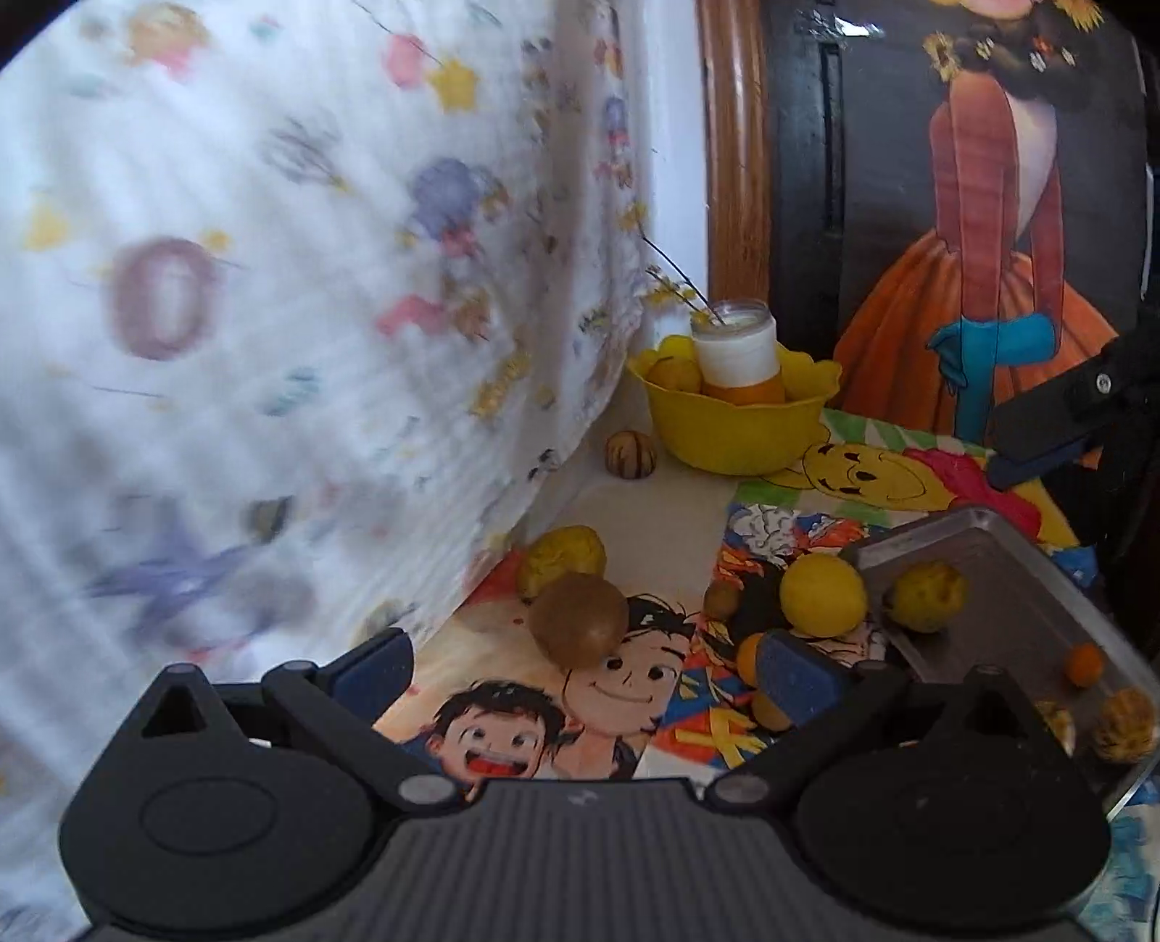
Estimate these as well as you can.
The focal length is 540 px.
Scanning the photo from left to right, which object comes up first: the yellow lemon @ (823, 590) or the small brown fruit @ (578, 619)?
Answer:
The small brown fruit.
Suppose a tracker confused the two and placed the small brown fruit @ (578, 619) at the yellow lemon's location. In the image, is its error toward the right or left?
Answer:
Right.
